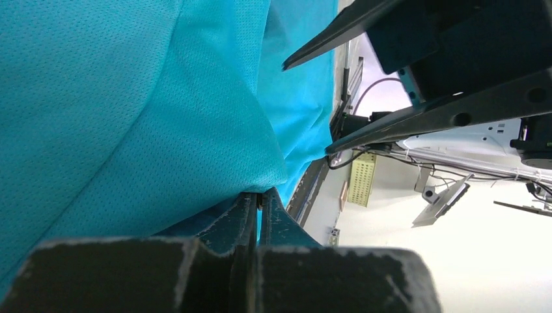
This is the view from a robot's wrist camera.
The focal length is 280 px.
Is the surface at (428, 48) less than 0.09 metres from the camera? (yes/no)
no

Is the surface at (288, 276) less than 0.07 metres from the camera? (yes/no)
yes

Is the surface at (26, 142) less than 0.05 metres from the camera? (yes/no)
no

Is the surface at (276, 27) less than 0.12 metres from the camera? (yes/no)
no

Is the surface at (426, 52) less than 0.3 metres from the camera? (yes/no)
yes

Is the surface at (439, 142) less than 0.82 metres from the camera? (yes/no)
yes

